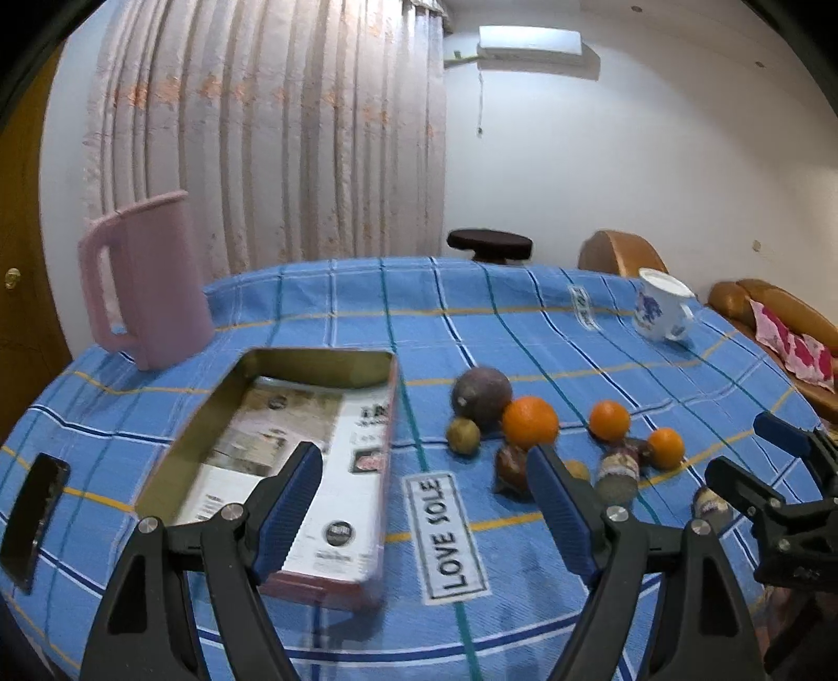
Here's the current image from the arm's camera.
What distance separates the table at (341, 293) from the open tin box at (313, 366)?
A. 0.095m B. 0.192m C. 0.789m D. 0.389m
B.
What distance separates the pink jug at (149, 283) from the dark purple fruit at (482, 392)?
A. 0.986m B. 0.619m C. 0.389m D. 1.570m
C.
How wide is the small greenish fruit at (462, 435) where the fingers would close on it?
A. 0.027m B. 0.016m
A.
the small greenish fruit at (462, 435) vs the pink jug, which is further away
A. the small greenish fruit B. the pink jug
B.
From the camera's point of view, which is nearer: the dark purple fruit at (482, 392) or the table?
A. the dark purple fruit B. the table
A.
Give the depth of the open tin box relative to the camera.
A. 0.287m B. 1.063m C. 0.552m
A.
